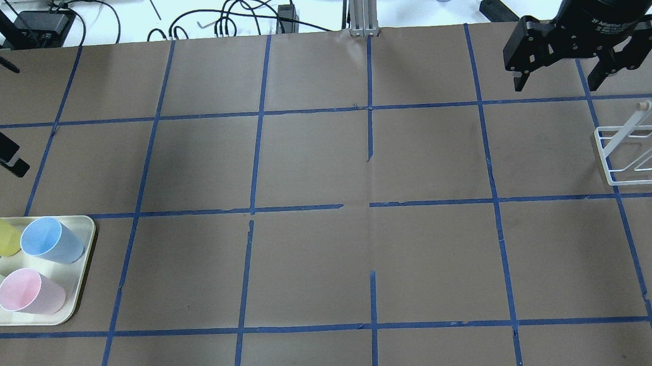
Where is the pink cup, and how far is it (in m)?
(26, 290), 0.810 m
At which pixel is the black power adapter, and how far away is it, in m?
(492, 7), 1.163 m
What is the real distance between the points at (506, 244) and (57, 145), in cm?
98.9
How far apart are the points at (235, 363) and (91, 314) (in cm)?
30.0
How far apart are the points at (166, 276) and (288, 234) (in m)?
0.245
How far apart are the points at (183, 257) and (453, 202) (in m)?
0.542
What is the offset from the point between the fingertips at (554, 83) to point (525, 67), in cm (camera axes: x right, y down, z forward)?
-5.4, -0.5, -4.6
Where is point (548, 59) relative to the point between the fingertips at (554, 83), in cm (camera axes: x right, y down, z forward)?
-3.6, -0.6, -6.8
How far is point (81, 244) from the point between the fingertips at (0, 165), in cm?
26.0
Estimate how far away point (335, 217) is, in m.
0.874
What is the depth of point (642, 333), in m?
0.758
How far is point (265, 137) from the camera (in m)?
0.967
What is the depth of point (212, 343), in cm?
79.0
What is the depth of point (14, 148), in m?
0.575
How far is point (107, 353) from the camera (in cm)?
79.4
